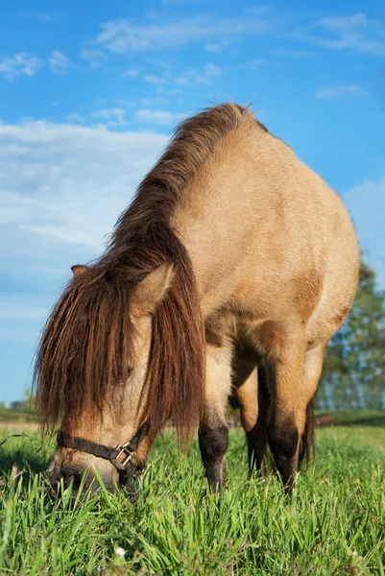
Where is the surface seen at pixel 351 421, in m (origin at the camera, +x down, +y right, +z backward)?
(4.46, 5.31, -22.67)

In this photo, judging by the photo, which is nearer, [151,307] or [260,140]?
[151,307]

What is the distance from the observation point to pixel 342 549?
9.59 ft

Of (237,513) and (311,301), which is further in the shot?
(311,301)

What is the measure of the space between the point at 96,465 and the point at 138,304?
899 millimetres

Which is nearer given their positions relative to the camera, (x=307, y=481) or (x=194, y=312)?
(x=194, y=312)

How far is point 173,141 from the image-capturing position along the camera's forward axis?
513cm

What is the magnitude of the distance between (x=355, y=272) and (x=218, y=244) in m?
3.02

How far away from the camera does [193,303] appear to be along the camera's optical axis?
12.9 ft

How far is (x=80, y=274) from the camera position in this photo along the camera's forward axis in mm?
3914

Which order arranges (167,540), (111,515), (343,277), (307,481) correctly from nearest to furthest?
(167,540) → (111,515) → (307,481) → (343,277)

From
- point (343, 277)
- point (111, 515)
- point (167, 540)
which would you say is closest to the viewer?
point (167, 540)

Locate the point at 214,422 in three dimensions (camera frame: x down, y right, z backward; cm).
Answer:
(104, 17, -524)

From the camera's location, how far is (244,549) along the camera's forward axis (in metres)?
2.87

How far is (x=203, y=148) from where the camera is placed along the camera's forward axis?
487cm

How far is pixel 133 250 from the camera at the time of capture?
156 inches

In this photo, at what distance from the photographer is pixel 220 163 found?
488 cm

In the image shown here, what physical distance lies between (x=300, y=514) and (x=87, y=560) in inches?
43.6

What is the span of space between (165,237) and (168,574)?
2005 mm

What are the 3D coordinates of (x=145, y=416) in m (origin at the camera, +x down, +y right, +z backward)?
(0.73, -0.27, -3.87)

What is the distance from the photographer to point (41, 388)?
3.66 metres

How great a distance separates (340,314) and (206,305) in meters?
2.67

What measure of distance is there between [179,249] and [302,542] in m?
1.80
